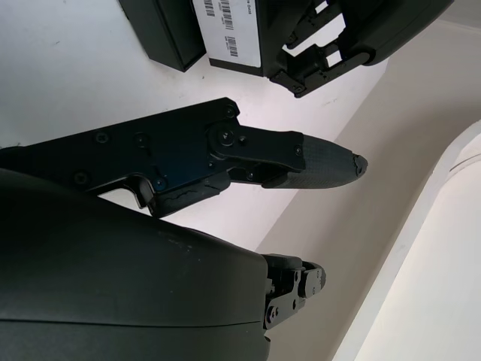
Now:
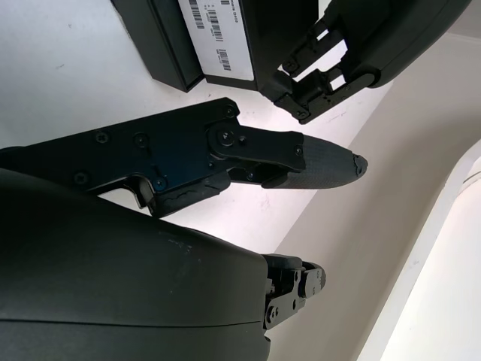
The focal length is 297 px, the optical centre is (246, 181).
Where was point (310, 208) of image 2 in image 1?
[300, 194]
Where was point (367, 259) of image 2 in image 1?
[355, 244]
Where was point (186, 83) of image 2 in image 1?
[183, 63]
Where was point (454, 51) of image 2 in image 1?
[446, 40]
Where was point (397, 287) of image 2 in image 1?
[383, 271]
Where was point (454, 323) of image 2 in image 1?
[435, 305]
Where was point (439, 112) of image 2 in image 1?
[429, 101]
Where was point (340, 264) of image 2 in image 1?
[329, 249]
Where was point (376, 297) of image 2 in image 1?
[363, 281]
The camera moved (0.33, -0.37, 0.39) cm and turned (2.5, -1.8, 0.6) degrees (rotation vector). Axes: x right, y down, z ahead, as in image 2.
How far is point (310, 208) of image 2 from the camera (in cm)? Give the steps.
Match in image 1: (300, 194)
Lens distortion: small
With the camera's turn undone = (300, 194) rotated by (-2.5, 1.8, -0.6) degrees = (310, 207)
Disparity in y = 207 - 208 = -1 px, too small to triangulate
Depth by eye ≈ 74.8 cm
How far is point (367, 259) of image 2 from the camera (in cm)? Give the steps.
Match in image 1: (355, 244)
Lens distortion: small
With the camera's turn undone = (355, 244) rotated by (-2.5, 1.8, -0.6) degrees = (368, 257)
Disparity in y = 257 - 259 = -2 px, too small to triangulate
Depth by eye ≈ 71.9 cm
